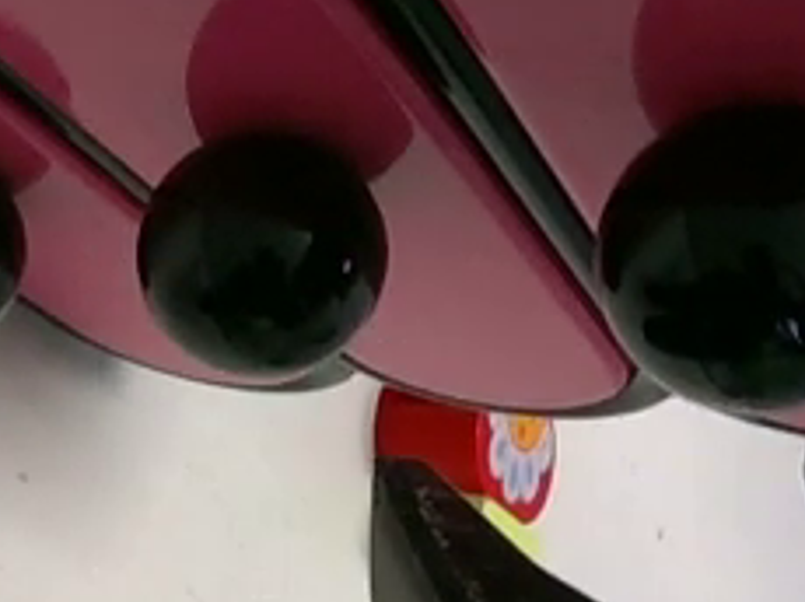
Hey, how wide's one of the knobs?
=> Roughly 30 millimetres
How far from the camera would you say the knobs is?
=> Roughly 161 millimetres
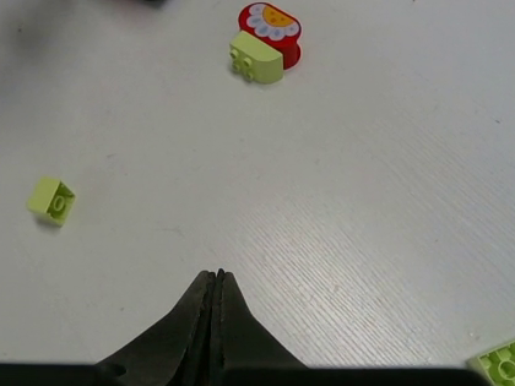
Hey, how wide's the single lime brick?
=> Roughly 35 millimetres
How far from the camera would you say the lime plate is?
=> Roughly 324 millimetres
